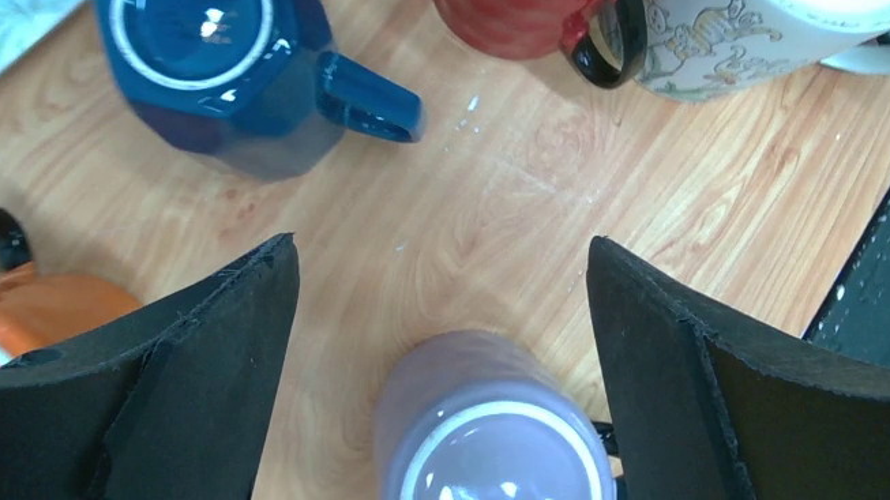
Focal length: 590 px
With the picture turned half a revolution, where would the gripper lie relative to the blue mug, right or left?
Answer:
left
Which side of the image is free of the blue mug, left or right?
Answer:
right
